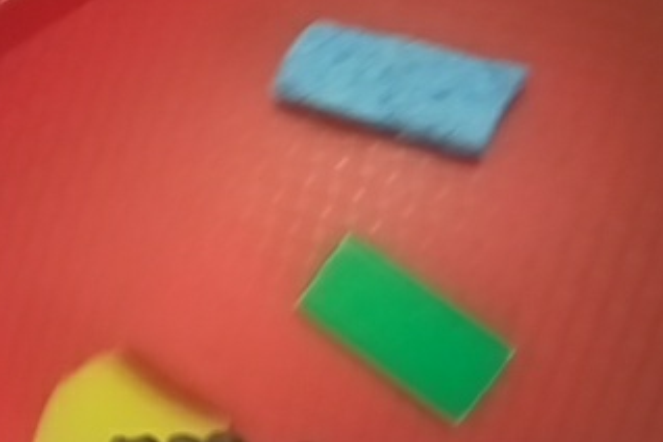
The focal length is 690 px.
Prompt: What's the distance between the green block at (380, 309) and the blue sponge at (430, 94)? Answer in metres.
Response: The distance of the green block at (380, 309) from the blue sponge at (430, 94) is about 0.068 m.

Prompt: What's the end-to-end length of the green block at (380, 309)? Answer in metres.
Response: End to end, the green block at (380, 309) spans about 0.063 m.

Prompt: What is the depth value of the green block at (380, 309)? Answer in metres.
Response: The estimated depth of the green block at (380, 309) from the camera is 0.216 m.

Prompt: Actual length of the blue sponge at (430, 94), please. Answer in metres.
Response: A ruler laid along the blue sponge at (430, 94) would read about 0.072 m.

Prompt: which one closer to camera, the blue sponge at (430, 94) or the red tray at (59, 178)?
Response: Measured from the camera, the closer of the blue sponge at (430, 94) and the red tray at (59, 178) is the blue sponge.

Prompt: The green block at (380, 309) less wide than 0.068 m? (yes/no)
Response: yes

